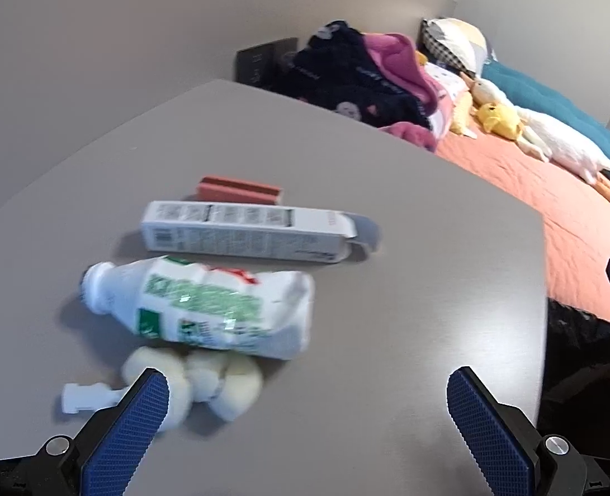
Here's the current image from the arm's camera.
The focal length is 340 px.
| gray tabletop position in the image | [364, 487] |
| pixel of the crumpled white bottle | [219, 306] |
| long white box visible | Yes. |
